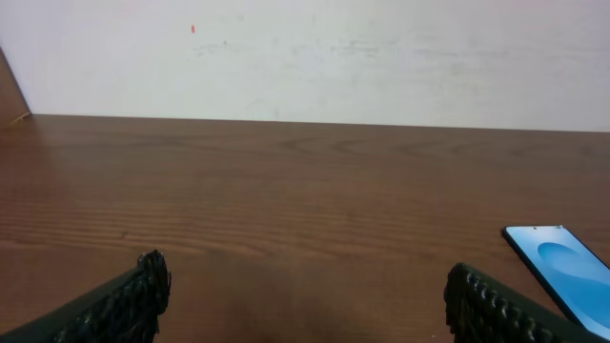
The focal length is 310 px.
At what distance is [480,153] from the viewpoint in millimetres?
525

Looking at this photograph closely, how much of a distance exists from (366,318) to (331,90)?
1.396ft

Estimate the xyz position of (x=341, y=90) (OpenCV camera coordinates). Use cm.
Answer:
(6.5, -15.4, 58.4)

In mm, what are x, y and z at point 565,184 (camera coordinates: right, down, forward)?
(379, 18, 450)

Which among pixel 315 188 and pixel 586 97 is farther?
pixel 586 97

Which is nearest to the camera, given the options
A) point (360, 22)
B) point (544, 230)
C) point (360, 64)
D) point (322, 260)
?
point (322, 260)

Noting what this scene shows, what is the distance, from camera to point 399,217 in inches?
14.87

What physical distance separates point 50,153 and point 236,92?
318 mm

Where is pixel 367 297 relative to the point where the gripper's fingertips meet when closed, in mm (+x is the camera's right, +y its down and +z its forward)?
(56, 81, 186)

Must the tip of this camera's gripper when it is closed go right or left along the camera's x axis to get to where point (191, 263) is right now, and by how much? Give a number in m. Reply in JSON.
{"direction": "left", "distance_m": 0.115}

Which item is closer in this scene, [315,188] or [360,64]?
[315,188]

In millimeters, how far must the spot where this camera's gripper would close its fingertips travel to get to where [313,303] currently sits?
198

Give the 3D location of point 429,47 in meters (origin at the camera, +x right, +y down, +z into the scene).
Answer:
(0.214, -0.219, 0.541)

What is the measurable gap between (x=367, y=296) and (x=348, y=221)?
104mm

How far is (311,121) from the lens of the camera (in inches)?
24.35

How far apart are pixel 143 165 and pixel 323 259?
1.040ft

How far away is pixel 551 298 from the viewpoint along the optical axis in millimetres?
282

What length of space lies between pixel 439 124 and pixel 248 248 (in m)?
0.47

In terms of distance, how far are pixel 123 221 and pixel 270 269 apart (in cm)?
18.9

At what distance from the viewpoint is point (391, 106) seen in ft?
1.96

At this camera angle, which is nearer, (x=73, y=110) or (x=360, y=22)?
(x=360, y=22)

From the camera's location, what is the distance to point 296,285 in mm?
291

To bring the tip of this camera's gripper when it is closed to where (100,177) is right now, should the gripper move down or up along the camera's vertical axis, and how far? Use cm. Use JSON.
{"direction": "up", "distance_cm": 2.6}

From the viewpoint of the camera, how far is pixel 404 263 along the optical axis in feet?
1.04

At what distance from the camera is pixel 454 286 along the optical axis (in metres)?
0.09

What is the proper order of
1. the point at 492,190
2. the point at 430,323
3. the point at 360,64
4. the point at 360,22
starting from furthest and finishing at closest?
the point at 360,64
the point at 360,22
the point at 492,190
the point at 430,323

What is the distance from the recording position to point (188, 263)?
0.31 meters
